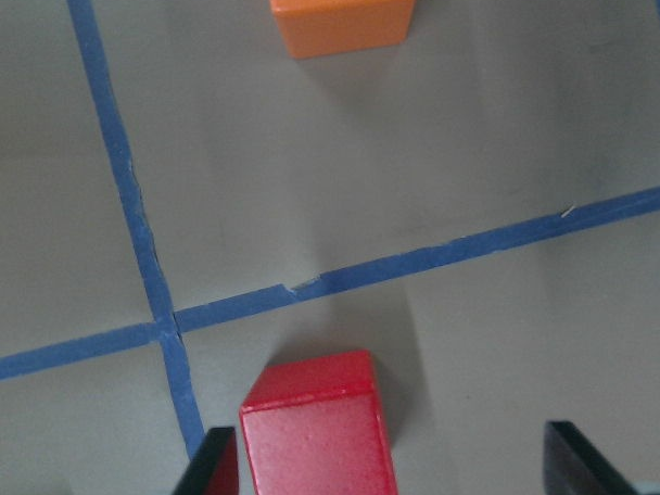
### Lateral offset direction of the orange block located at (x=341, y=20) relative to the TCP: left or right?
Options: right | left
left

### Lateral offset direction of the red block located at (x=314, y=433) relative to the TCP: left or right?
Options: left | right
left

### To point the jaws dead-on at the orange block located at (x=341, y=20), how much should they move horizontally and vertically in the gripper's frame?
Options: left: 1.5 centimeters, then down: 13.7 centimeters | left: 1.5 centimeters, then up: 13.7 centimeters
left: 1.5 centimeters, then up: 13.7 centimeters

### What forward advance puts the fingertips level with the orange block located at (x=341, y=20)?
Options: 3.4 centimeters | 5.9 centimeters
3.4 centimeters

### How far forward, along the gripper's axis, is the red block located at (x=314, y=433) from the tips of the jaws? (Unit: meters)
0.011 meters.

